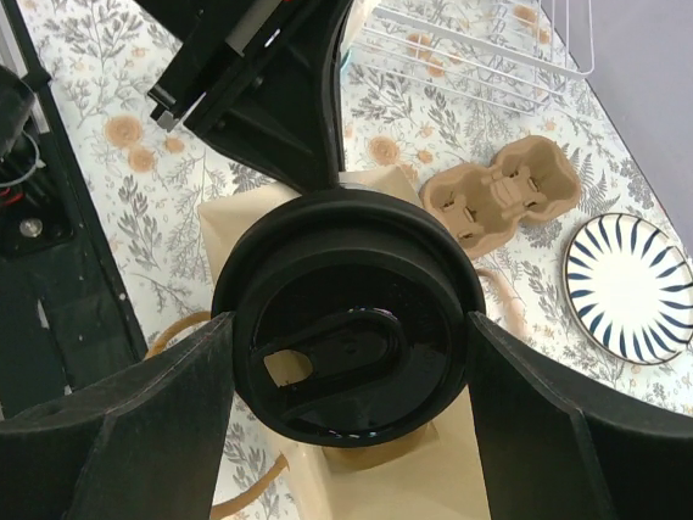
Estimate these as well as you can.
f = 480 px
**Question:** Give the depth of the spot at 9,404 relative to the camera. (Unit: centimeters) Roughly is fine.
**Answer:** 44

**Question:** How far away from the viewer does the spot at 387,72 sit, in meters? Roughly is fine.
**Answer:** 0.64

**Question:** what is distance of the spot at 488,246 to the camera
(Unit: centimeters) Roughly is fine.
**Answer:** 53

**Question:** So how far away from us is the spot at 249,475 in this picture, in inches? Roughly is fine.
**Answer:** 18

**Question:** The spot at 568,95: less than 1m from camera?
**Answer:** Yes

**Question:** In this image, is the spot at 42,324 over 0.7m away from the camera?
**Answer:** No

